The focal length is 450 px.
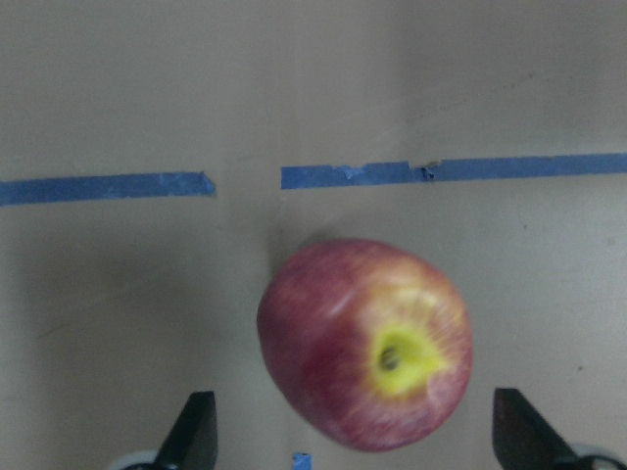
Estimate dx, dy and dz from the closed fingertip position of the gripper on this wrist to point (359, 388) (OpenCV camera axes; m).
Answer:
(0.005, 0.005, 0.026)

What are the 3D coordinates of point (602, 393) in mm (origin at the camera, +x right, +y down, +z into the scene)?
(171, 95, 270)

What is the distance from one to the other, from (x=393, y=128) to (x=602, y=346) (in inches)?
7.07

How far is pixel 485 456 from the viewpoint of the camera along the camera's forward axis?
0.867ft

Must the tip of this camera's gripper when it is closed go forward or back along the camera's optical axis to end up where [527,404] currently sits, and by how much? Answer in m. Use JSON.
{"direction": "back", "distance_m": 0.029}

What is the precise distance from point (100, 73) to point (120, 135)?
0.028m

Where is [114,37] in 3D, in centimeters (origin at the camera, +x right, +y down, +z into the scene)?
(-9.0, -8.7, 20.0)

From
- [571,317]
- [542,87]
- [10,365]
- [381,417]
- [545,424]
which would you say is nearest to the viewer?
[545,424]

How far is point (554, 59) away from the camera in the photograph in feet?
0.774

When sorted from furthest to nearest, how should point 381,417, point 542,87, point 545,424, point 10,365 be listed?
1. point 542,87
2. point 10,365
3. point 381,417
4. point 545,424

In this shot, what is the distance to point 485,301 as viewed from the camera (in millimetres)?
248

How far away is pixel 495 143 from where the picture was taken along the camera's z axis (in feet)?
0.776

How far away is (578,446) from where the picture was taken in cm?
27.4

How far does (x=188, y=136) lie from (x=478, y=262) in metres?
0.162

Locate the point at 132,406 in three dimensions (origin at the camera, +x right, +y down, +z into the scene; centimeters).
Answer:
(-9.2, 8.6, 22.4)

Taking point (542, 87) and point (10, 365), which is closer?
point (10, 365)

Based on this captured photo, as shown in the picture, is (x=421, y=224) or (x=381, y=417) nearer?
(x=381, y=417)

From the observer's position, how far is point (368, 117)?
22.4 cm

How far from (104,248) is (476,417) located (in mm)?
219

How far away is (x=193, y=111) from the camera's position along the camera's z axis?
8.25 inches

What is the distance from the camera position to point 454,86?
0.751ft

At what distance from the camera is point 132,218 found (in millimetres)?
212

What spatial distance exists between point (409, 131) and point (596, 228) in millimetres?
123

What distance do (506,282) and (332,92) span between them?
0.454 feet

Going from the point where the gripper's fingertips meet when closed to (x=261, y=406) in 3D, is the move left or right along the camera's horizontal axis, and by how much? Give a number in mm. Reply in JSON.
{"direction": "left", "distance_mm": 41}

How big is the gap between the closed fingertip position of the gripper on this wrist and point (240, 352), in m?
0.086

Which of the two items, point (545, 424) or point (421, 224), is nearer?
point (545, 424)
